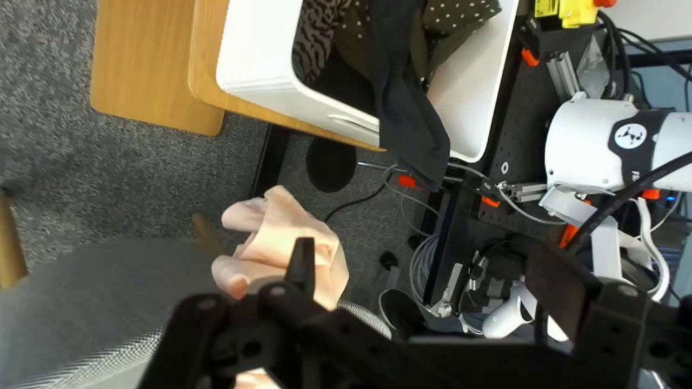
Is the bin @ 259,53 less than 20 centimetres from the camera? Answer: Nope.
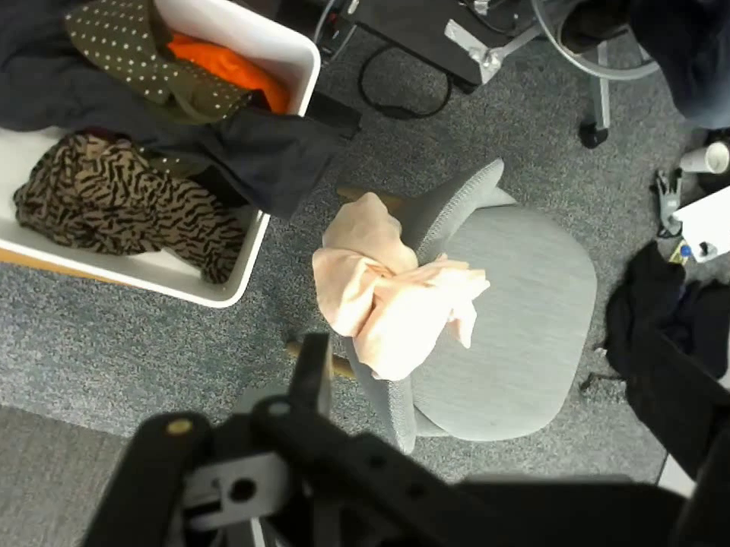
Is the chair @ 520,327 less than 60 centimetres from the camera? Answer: Nope.
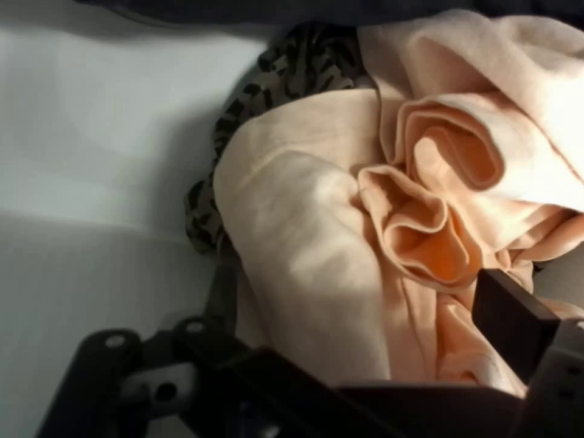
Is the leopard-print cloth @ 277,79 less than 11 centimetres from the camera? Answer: Nope.
